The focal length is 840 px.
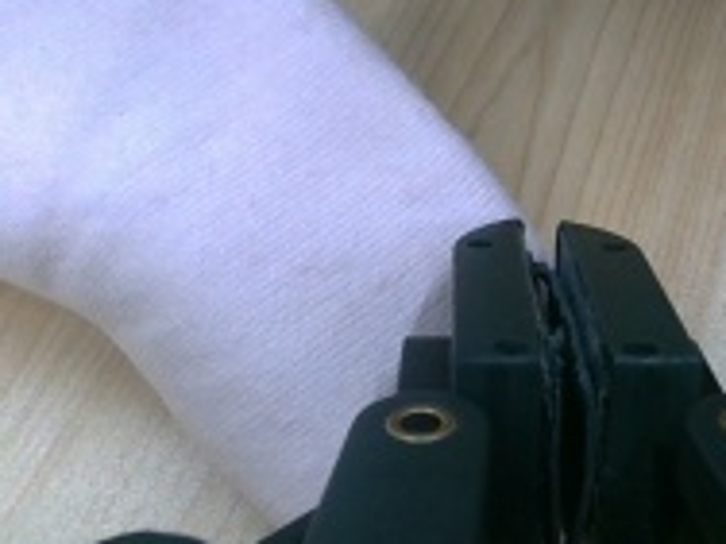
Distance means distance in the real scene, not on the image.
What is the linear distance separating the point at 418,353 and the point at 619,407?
23 mm

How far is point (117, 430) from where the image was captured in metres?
0.119

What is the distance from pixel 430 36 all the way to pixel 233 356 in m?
0.081

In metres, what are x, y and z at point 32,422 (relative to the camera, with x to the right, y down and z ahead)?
(-0.045, 0.021, 0.121)

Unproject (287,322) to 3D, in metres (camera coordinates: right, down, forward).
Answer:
(-0.008, 0.006, 0.094)

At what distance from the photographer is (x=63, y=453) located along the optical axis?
0.118 m

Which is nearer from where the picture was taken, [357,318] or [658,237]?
[357,318]

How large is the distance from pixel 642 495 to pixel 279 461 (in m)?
0.039

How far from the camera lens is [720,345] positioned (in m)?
0.114

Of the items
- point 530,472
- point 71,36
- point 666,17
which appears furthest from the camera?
point 666,17

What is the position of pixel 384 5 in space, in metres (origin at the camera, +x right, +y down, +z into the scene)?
(0.004, -0.048, 0.155)

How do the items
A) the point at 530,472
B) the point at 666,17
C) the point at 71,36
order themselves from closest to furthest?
the point at 530,472, the point at 71,36, the point at 666,17

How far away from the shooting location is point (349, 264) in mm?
96

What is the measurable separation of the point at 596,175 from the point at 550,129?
0.012m

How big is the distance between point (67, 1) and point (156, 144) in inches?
0.73

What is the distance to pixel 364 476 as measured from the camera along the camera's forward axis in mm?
66

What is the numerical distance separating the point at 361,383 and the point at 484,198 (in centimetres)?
2.8

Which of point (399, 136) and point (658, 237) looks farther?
point (658, 237)

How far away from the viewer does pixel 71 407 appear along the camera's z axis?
12.2cm

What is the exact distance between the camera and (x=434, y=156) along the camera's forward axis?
10.3cm

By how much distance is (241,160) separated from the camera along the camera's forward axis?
97 mm

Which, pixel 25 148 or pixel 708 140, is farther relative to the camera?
pixel 708 140

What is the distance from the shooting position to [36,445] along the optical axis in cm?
12.0
